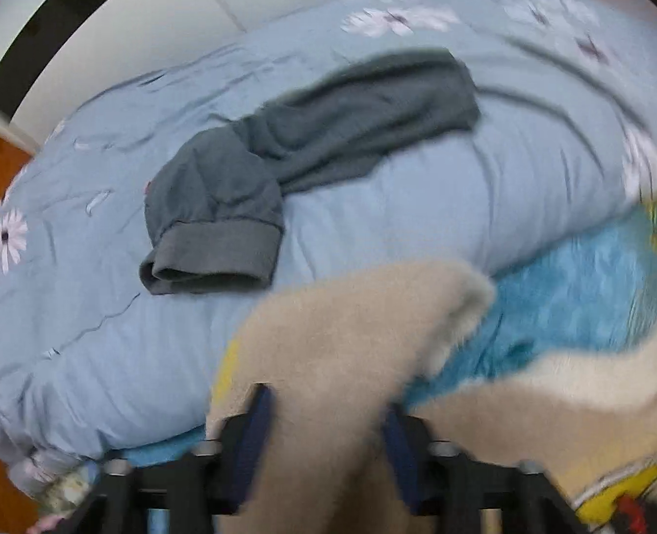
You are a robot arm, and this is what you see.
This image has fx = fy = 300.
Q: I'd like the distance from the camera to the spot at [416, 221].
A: The camera is 0.183 m from the spot at [416, 221].
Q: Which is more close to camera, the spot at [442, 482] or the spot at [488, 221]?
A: The spot at [442, 482], by the look of it.
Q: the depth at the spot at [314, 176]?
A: That's 0.229 m.
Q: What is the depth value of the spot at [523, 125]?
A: I'd say 0.184 m.
